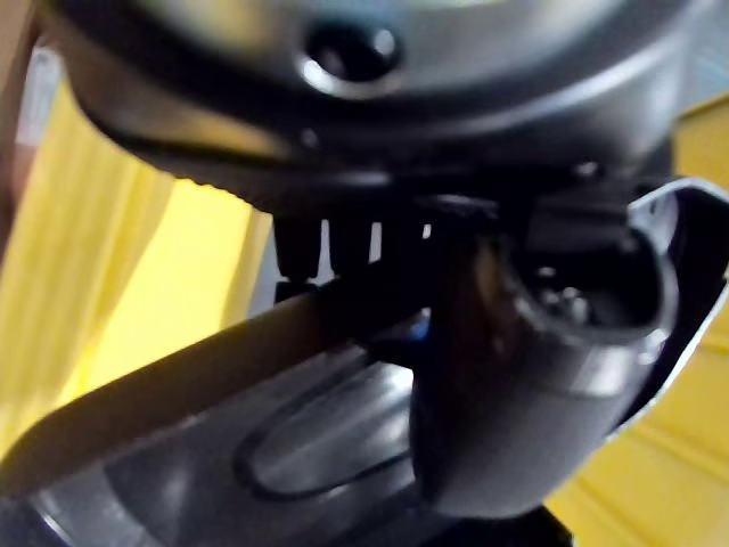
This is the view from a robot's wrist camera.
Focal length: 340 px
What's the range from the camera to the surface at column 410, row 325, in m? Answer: 0.085 m.
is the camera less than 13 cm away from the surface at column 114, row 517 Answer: Yep.
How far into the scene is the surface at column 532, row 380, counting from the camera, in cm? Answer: 5.3 cm.
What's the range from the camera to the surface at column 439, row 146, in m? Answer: 0.049 m.
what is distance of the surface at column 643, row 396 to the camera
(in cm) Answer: 14.4 cm.
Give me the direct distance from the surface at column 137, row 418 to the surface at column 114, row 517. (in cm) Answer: 2.7 cm.
